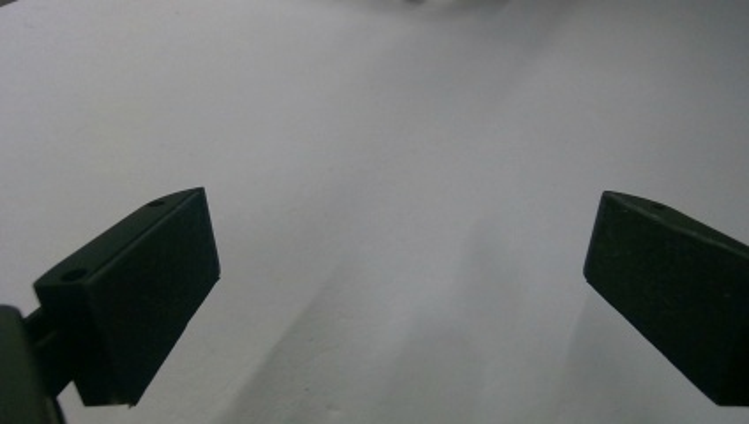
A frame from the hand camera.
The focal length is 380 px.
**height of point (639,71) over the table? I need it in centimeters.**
0.0

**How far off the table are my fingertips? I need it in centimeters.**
3.4

